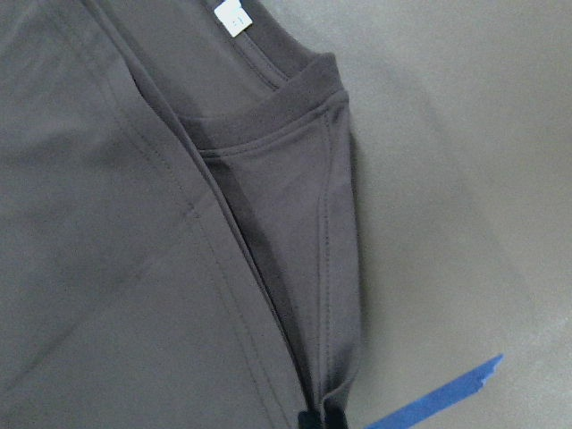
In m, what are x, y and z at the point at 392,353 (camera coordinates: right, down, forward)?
(0.051, 0.068, 0.201)

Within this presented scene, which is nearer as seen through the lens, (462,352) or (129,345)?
(462,352)

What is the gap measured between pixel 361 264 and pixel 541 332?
8.7 centimetres

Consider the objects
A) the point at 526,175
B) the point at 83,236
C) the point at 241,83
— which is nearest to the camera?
the point at 526,175

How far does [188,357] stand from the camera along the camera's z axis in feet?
0.710

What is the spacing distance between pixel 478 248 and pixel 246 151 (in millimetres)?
122

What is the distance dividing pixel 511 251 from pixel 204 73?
0.175 metres

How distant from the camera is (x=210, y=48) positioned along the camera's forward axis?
215 mm

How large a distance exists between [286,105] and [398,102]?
0.054 m

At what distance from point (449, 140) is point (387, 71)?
0.044 meters

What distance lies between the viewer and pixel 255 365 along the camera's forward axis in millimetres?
207

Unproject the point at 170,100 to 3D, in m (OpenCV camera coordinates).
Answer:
(-0.062, -0.060, 0.220)

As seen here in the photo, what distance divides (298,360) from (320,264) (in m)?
0.047

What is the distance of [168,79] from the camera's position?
22.0cm

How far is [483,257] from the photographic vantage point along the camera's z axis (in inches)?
7.62

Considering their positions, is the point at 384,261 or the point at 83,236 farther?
the point at 83,236

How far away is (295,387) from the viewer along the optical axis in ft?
0.642

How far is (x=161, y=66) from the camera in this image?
0.220 m

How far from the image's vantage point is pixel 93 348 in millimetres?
229

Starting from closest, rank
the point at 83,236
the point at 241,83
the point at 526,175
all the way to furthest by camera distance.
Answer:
the point at 526,175, the point at 241,83, the point at 83,236

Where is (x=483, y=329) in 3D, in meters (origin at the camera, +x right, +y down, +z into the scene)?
(0.092, 0.055, 0.194)

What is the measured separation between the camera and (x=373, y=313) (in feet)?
0.663

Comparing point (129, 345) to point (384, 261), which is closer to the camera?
point (384, 261)
